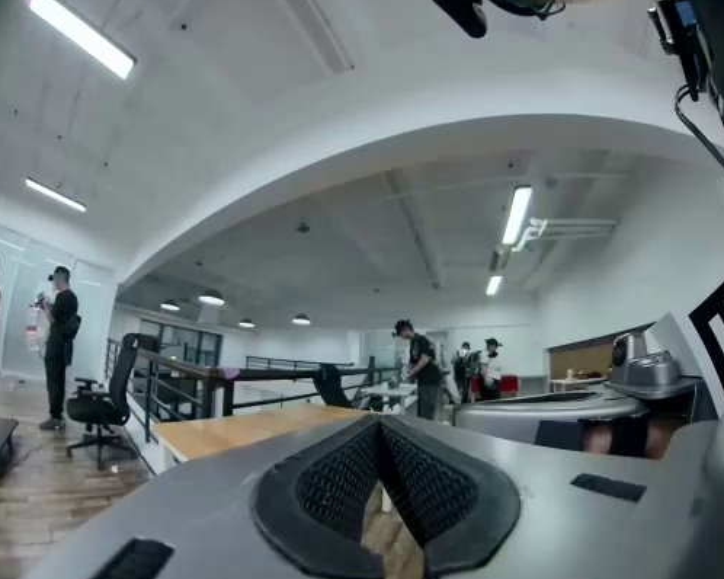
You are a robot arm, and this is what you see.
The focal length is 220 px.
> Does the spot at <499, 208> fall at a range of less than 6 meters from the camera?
yes
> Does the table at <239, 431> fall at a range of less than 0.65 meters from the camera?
no
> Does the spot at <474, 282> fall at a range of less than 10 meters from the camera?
yes
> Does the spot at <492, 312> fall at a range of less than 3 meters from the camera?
no
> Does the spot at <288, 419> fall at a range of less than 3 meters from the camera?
yes
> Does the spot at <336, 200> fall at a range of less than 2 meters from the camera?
no
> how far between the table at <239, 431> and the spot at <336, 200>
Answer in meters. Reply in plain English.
They're about 3.05 meters apart.
